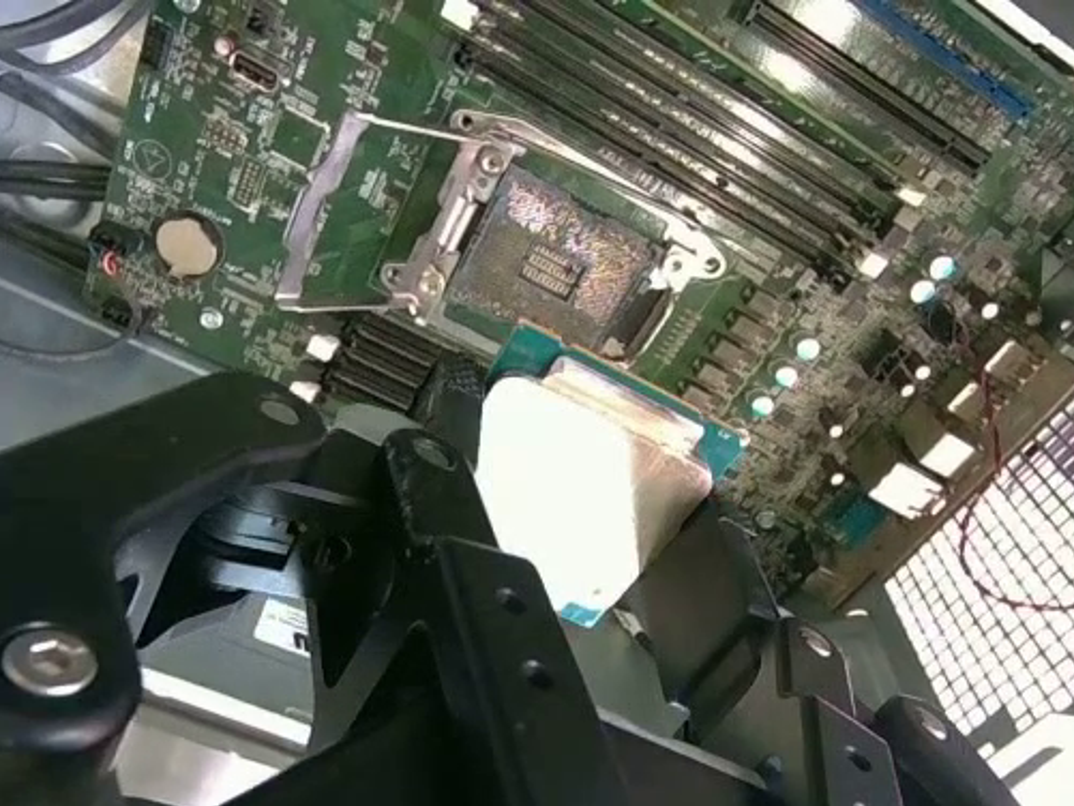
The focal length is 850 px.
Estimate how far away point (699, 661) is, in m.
0.130
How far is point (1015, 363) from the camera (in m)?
0.291
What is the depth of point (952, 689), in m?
0.274
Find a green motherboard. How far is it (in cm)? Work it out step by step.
Pixel: (792, 209)
Edge pixels: (88, 297), (1038, 297)
Size in the image = 1038 - 88 = 950 px
Actual size ≈ 33.3 cm
Distance = focal length * actual size / size in the image = 850 * 33.3 / 950 = 29.8 cm
